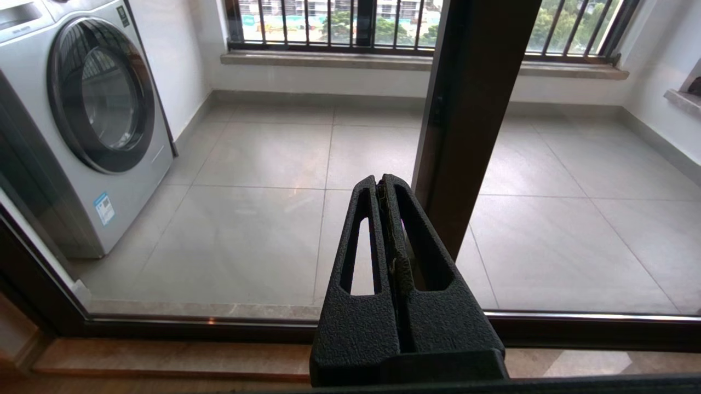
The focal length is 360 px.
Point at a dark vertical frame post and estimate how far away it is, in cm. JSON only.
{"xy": [473, 80], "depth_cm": 51.6}
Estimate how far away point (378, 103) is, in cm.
220.3
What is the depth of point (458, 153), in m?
0.599
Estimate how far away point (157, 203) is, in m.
1.482
